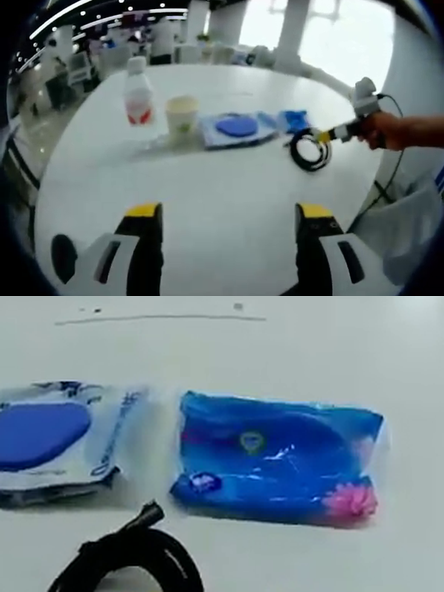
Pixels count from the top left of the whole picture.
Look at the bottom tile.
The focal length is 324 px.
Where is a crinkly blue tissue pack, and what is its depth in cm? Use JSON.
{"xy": [279, 458], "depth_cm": 19.8}
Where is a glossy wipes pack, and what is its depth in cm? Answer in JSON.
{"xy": [32, 443], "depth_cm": 22.7}
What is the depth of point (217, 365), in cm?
29.4
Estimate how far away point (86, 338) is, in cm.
35.6
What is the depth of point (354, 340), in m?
0.323
